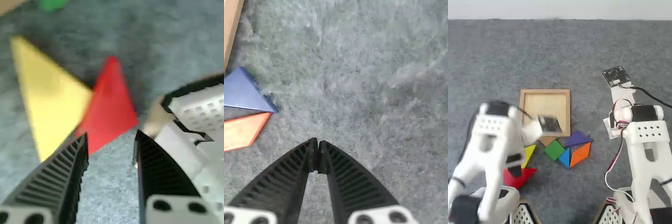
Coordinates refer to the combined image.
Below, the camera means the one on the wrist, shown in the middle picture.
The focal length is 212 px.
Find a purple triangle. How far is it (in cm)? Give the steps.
Location: (238, 93)
Edge pixels: (238, 107), (243, 67)
Apparent span = √((243 − 238)² + (107 − 67)²) = 40 px
Real span ≈ 3.4 cm
Distance from the camera = focal length × real span ÷ apparent span = 212 × 3.4 ÷ 40 = 18.0 cm
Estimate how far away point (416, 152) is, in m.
0.207
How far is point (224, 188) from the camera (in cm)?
20.7
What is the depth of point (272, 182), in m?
0.093
